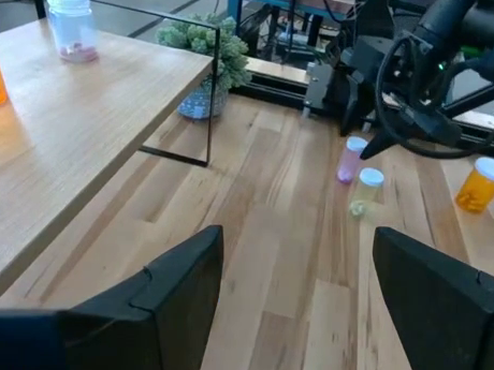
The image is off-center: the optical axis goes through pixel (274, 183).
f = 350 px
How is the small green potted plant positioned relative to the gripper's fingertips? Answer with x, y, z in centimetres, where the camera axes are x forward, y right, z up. 35.8, -13.2, 21.8
